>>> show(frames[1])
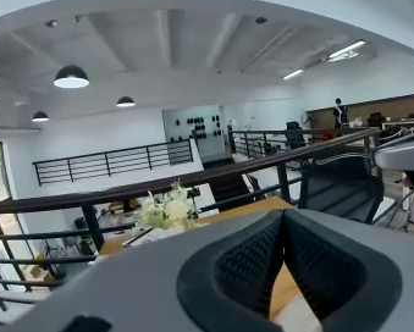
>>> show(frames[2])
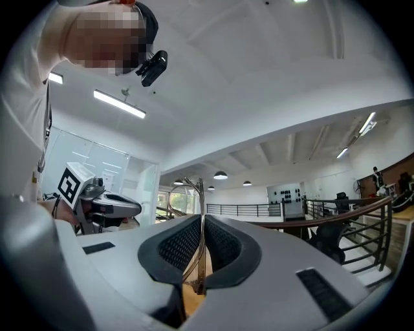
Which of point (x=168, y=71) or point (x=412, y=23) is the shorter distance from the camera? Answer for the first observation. Point (x=412, y=23)
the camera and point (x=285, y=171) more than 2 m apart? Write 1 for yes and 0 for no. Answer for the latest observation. 1
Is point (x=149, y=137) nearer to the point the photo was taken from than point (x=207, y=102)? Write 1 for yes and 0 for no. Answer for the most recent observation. 0
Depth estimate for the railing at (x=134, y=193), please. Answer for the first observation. 1.19 m
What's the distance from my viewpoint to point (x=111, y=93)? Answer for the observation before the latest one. 5.99 m
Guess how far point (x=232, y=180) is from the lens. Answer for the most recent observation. 7.41 m
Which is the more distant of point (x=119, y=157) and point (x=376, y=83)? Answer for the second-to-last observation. Point (x=119, y=157)
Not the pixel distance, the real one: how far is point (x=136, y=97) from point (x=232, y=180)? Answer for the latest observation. 7.34 m
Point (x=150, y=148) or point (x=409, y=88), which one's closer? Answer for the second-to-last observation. Point (x=409, y=88)
